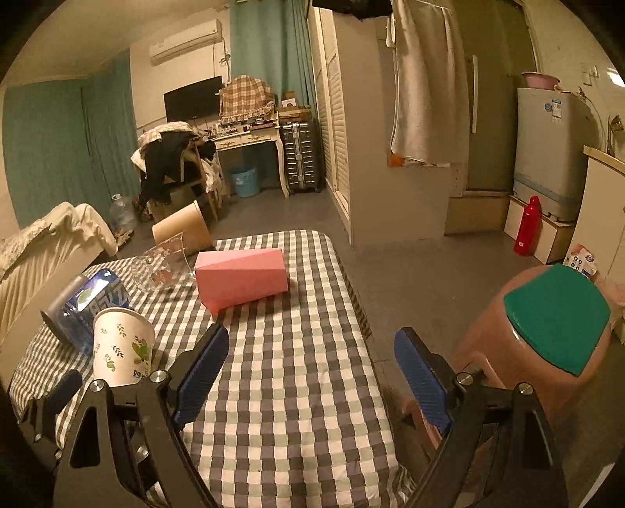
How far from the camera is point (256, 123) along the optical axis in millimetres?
1982

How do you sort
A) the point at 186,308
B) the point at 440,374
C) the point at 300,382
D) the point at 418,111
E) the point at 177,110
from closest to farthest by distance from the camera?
the point at 440,374 < the point at 300,382 < the point at 186,308 < the point at 418,111 < the point at 177,110

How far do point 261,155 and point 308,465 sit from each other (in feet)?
8.55

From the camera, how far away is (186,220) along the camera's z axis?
13.27 inches

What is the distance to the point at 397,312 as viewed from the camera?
0.94 meters

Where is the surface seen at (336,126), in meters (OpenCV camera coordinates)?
(0.166, -0.967, 1.512)

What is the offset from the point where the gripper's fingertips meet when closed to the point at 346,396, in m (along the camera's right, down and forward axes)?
(0.025, 0.066, 0.035)

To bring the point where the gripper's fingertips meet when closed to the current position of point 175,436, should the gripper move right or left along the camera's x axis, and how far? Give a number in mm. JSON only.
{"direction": "left", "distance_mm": 38}

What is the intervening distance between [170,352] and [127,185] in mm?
3490

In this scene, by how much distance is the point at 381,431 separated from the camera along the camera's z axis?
0.442 feet

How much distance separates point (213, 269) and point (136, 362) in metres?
0.12

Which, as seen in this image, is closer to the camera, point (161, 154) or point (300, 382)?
point (300, 382)

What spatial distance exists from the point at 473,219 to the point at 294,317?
1.57m

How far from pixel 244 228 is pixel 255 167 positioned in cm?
99.0

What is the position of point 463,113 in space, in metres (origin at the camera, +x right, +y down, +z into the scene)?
(0.817, -0.803, 0.928)

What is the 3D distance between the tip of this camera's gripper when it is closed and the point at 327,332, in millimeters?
98

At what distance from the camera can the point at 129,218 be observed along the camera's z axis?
83.05 inches

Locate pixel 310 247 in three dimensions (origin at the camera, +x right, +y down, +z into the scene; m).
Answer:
(-0.003, -0.023, 0.365)

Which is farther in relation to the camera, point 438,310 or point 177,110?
point 177,110

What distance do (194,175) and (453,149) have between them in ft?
5.93

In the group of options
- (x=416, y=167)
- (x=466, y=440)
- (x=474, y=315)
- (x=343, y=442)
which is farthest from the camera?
(x=416, y=167)

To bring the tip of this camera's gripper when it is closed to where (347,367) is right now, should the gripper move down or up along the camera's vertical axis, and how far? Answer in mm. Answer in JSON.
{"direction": "down", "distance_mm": 51}

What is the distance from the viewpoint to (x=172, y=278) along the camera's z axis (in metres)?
0.28

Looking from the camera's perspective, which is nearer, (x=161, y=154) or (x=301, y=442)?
(x=301, y=442)

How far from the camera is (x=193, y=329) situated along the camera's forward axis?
0.24 meters

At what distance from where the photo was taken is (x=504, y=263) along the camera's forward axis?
3.555 feet

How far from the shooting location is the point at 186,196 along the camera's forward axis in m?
2.13
